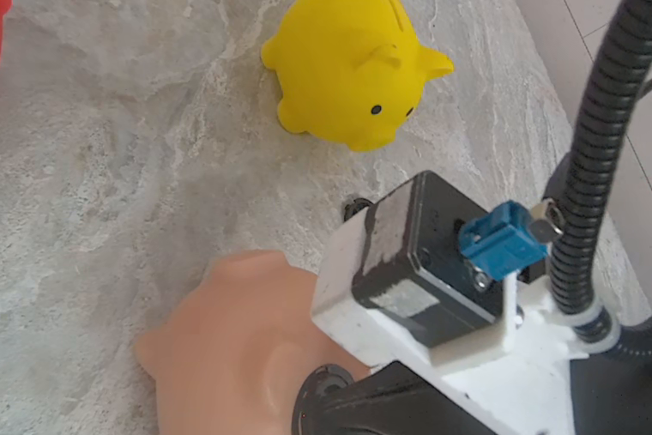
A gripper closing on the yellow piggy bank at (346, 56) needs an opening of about 0.107 metres.
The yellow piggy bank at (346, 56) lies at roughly 0.373 metres from the camera.
